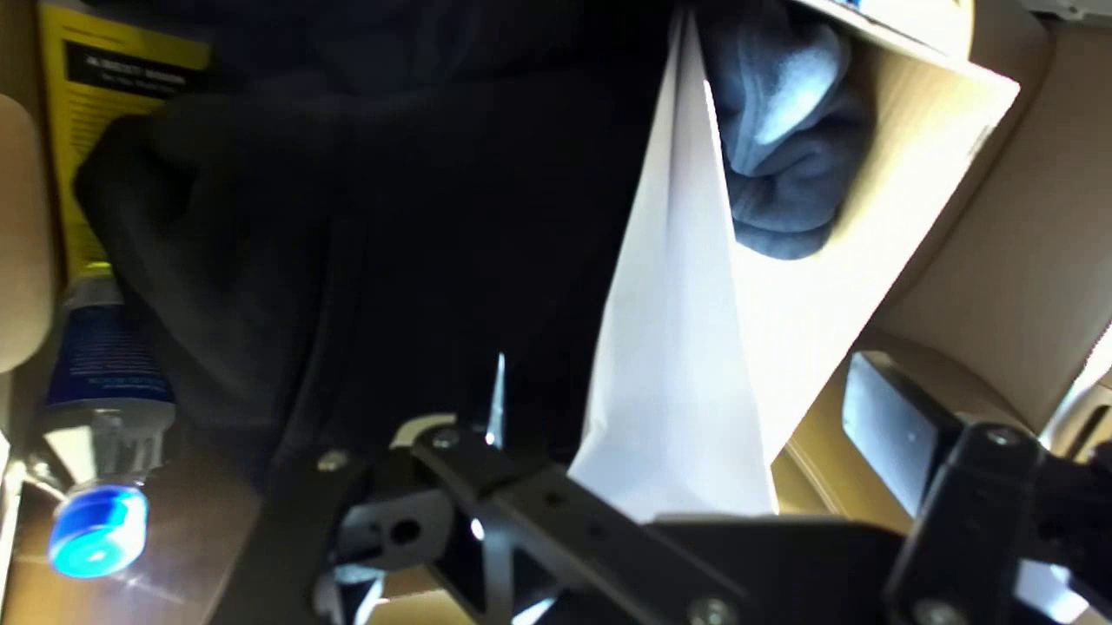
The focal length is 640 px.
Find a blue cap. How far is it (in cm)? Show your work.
Position in the image: (100, 532)
Edges: (97, 485), (97, 577)
Apparent size = 577 - 485 = 92 px
Actual size: about 3.8 cm
Distance = focal length * actual size / apparent size = 640 * 3.8 / 92 = 26.4 cm
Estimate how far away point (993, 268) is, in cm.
93.8
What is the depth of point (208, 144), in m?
0.239
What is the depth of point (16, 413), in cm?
28.5
